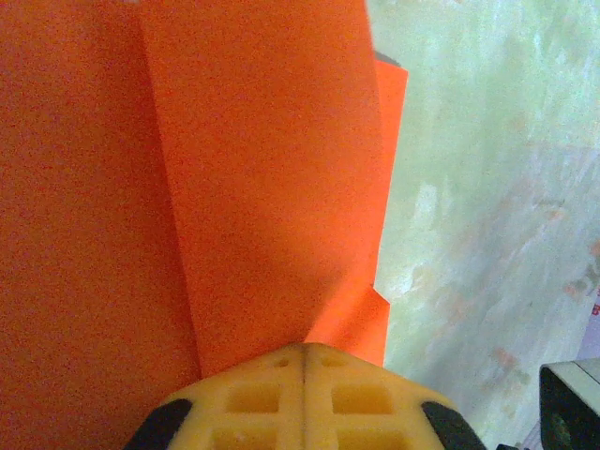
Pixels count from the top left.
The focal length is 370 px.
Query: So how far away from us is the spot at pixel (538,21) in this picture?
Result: 5 in
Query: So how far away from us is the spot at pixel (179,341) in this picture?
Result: 3 in
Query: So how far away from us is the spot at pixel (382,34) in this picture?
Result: 3 in
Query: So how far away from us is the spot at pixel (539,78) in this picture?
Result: 6 in
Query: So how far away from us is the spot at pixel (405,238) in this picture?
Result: 5 in
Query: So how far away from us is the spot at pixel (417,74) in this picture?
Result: 4 in
